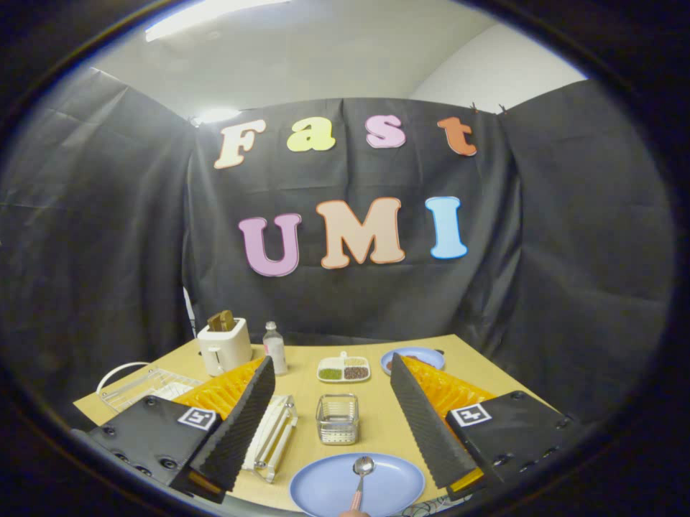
the surface at (x=226, y=283) distance from lens - 101.0 cm
depth of the surface at (x=178, y=179) - 96.4 cm
dist the surface at (x=308, y=103) to the surface at (x=241, y=293) - 119.3 cm
the surface at (x=361, y=367)/the surface at (x=479, y=245) closer to camera - The surface at (x=361, y=367)
depth to the surface at (x=241, y=293) - 100.6 cm
sensor-to-surface at (x=308, y=103) distance - 100.2 cm
the surface at (x=178, y=179) / the surface at (x=226, y=283) distance - 71.1 cm
